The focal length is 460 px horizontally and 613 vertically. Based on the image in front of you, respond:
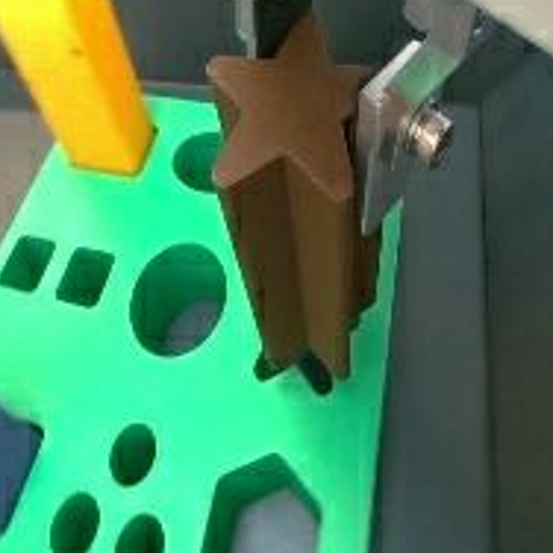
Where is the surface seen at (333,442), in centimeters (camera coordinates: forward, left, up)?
(21.0, -2.6, -5.6)

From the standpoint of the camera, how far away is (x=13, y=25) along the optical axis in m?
0.230

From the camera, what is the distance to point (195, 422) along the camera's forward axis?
0.223 metres

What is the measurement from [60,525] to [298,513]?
11.2cm

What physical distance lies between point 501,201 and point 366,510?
18.2cm

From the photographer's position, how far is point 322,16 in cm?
32.8

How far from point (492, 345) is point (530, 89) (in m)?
0.139

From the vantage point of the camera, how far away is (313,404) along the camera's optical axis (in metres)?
0.218

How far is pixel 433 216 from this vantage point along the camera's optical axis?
309 mm

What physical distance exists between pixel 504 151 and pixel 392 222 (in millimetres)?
110

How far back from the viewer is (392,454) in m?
0.252

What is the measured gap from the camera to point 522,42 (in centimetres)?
30.4

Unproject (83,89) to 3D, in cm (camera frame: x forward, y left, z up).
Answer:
(25.0, 10.4, 7.6)

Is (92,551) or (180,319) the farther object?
(180,319)

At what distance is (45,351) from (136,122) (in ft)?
0.368

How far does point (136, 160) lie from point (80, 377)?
0.345ft

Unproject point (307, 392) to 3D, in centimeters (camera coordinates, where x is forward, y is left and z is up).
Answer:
(22.1, -1.5, -4.1)

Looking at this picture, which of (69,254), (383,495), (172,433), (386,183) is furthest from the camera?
(69,254)

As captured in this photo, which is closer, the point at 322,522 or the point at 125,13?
the point at 322,522

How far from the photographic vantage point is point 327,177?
122 mm

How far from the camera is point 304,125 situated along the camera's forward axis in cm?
13.4

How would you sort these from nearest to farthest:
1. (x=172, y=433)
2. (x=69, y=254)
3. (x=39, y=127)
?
(x=172, y=433) < (x=69, y=254) < (x=39, y=127)
